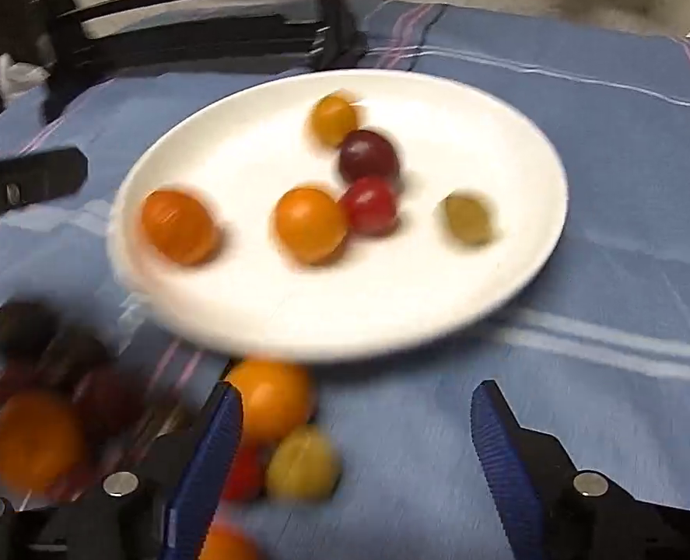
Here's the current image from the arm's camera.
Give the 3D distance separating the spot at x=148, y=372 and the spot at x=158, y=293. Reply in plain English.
Straight-line distance, the spot at x=148, y=372 to the spot at x=158, y=293: 39 millimeters.

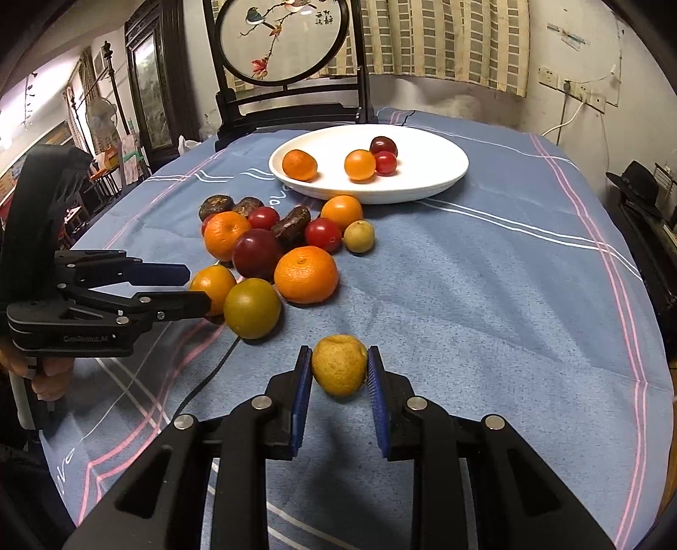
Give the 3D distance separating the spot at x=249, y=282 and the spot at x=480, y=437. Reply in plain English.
Straight-line distance, the spot at x=249, y=282 to the spot at x=480, y=437: 147 millimeters.

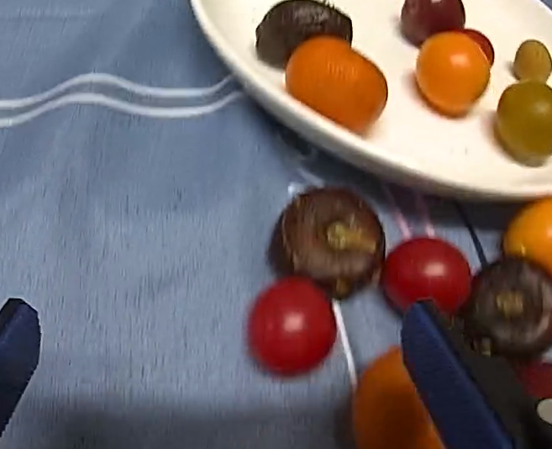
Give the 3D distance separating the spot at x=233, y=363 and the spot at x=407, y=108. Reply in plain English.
Straight-line distance, the spot at x=233, y=363 to the spot at x=407, y=108: 156 millimeters.

